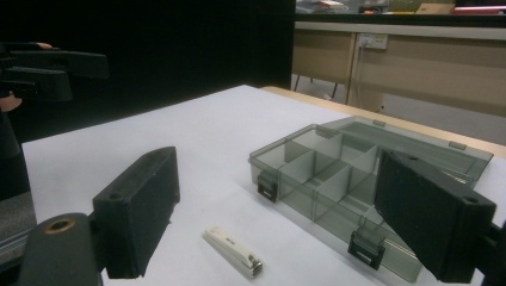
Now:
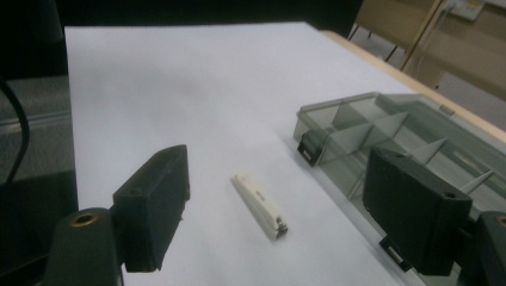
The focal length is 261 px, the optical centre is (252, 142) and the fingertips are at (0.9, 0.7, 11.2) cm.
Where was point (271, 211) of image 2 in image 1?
[242, 251]
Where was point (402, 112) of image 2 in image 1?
[338, 134]
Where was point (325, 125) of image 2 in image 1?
[277, 164]
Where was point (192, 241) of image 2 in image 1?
out of view
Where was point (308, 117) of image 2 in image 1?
[258, 160]
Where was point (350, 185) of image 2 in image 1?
[310, 209]
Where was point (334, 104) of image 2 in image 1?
[279, 143]
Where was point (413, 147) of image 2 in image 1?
[354, 159]
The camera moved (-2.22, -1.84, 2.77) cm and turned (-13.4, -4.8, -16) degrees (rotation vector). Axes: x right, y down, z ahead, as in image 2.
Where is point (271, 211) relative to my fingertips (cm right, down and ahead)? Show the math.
Match in image 1: (242, 251)
Lens distortion: small
Without the rotation = (242, 251) rotated by (13.4, 4.8, 16) degrees = (244, 182)
Disparity in y = 182 − 211 = -29 px
Pixels from centre = 182 − 142 = 40 px
Depth = (focal length × move down − pixels from centre × move ahead) / disparity = (261 × (-1.84) − 40 × 2.77) / (-29) = (-480.24 − 110.8) / (-29) = -591.04 / (-29) = 20.4 cm
Right of the camera = (x − centre x) × depth / focal length = (271 − 252) × 20.4 / 261 = 1.5 cm
Down from the camera = (y − centre y) × depth / focal length = (211 − 142) × 20.4 / 261 = 5.4 cm
Offset = (right, down, depth) − fingertips = (1.5, 5.4, 20.4) − (0.9, 0.7, 11.2) = (0.6, 4.7, 9.2) cm
Would the fingertips close on that exact spot? no
